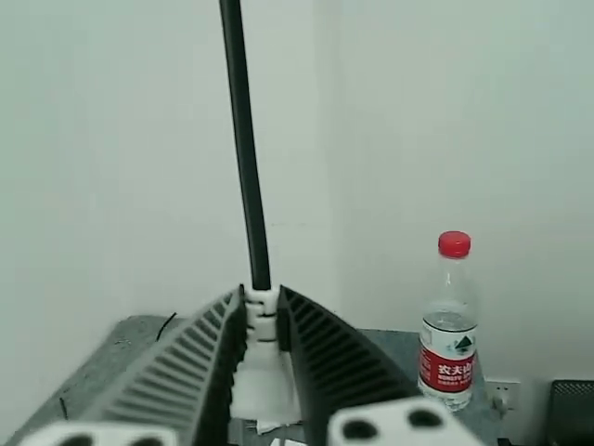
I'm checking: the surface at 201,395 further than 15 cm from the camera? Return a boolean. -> false
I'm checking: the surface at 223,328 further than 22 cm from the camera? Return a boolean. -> false
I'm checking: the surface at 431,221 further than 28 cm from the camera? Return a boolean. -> true
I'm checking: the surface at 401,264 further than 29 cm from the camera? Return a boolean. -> true
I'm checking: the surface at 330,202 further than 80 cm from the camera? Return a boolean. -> false
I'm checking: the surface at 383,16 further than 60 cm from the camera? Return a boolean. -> false
